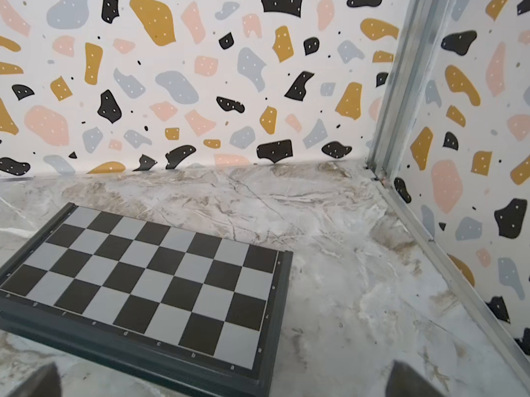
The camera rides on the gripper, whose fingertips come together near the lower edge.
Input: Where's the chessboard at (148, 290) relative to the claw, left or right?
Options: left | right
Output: left
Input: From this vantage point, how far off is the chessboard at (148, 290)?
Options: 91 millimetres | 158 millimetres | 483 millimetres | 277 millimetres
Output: 277 millimetres
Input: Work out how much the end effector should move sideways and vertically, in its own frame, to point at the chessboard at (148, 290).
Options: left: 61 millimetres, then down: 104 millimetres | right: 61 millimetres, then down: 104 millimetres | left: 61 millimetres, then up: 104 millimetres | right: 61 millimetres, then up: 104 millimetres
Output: left: 61 millimetres, then down: 104 millimetres
